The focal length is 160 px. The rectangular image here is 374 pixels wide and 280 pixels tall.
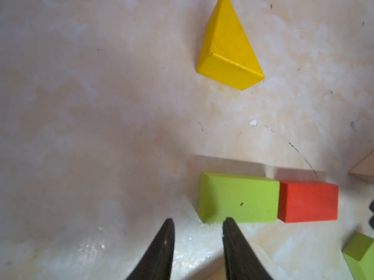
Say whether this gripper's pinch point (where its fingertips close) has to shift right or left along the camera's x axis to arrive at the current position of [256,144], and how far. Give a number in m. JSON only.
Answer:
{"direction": "right", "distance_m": 0.052}

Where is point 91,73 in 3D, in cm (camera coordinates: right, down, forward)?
(-6.0, -4.0, 10.5)

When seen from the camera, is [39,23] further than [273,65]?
No

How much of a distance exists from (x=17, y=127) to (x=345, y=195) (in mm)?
275

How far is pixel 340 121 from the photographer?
153 mm

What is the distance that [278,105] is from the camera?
13.6cm

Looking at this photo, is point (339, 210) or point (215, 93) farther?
point (339, 210)

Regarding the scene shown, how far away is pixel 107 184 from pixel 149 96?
0.199 feet

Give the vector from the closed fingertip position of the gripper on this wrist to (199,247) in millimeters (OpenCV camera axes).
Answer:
(3, 25, 23)

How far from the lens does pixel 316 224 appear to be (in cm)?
14.4

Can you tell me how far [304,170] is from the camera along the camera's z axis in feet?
0.465

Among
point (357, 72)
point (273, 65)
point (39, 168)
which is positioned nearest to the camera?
point (39, 168)

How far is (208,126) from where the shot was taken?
0.398ft

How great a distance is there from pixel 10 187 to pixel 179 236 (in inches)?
4.03

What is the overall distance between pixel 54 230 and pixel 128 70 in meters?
0.102

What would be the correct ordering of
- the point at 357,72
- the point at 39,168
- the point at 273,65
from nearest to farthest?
1. the point at 39,168
2. the point at 273,65
3. the point at 357,72

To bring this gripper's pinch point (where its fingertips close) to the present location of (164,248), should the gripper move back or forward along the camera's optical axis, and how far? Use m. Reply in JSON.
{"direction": "back", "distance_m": 0.023}

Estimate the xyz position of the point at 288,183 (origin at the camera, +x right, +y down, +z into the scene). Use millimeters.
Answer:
(82, 33, 122)

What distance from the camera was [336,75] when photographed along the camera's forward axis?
0.503 feet

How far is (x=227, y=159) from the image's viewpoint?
0.124 meters

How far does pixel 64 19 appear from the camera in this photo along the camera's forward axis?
4.00 inches

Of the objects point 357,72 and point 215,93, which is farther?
point 357,72

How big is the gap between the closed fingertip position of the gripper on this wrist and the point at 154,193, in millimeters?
37

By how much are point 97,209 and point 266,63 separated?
6.57 inches

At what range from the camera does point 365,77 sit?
164mm

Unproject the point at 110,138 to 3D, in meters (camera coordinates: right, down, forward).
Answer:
(-0.049, -0.001, 0.106)

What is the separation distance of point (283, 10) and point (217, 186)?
163 mm
